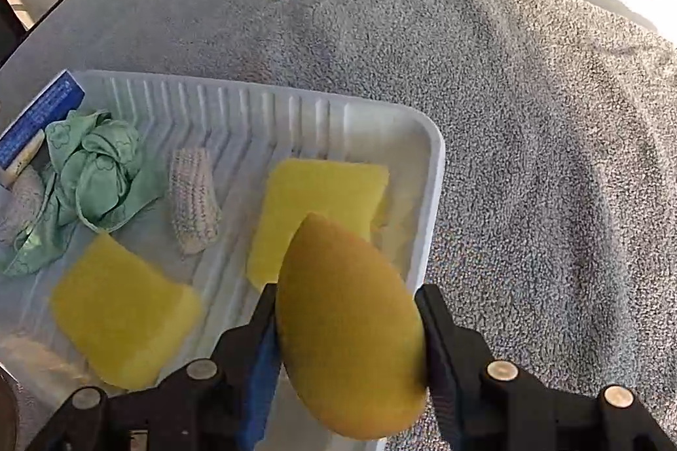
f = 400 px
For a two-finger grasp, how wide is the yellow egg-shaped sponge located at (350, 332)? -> 3.6 cm.
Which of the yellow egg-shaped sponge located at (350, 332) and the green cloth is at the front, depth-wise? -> The yellow egg-shaped sponge.
